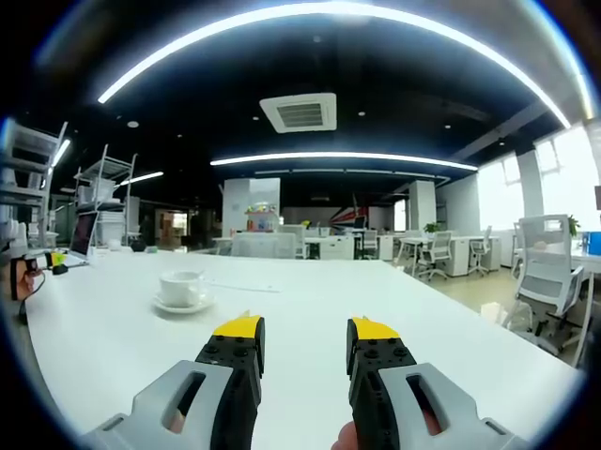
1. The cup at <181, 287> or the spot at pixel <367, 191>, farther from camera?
the spot at pixel <367, 191>
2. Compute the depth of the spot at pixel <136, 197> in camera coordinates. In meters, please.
about 4.270 m
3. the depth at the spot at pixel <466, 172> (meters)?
about 4.107 m
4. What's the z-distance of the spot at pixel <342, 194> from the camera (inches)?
about 206.2 in
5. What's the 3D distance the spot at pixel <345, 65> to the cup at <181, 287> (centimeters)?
about 233.0 cm
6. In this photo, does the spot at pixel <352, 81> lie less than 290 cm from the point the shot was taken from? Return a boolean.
true
